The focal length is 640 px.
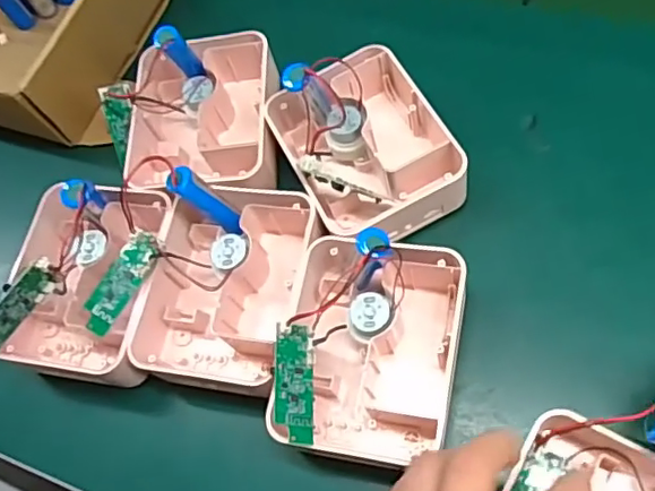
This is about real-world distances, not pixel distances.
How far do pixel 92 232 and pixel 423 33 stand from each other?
0.929 feet

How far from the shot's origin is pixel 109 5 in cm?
52.2

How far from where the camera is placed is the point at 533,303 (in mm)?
397

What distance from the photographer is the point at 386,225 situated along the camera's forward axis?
41.2 centimetres

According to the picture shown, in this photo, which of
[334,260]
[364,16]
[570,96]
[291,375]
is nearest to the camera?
[291,375]

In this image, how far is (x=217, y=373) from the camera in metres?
0.406

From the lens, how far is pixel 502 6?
507mm

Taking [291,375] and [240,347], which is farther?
[240,347]

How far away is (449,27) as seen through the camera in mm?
497

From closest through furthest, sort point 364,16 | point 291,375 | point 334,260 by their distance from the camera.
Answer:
point 291,375 < point 334,260 < point 364,16

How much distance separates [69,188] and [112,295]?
7.6 centimetres

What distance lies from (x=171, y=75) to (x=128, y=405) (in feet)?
0.826

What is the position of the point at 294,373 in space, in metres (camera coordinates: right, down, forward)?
(-0.018, 0.073, 0.355)

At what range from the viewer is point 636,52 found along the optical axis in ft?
1.529

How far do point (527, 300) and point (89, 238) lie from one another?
0.953 feet

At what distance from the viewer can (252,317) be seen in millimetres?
424

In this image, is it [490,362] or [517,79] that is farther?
[517,79]

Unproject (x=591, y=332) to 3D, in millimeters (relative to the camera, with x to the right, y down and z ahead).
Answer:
(164, 54, 382)

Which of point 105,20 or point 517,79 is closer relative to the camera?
point 517,79

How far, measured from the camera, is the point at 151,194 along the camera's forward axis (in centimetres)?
44.0

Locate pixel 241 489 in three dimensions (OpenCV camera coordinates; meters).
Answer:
(-0.051, 0.148, 0.377)

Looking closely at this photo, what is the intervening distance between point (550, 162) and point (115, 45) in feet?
1.160

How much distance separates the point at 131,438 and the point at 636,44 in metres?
0.453
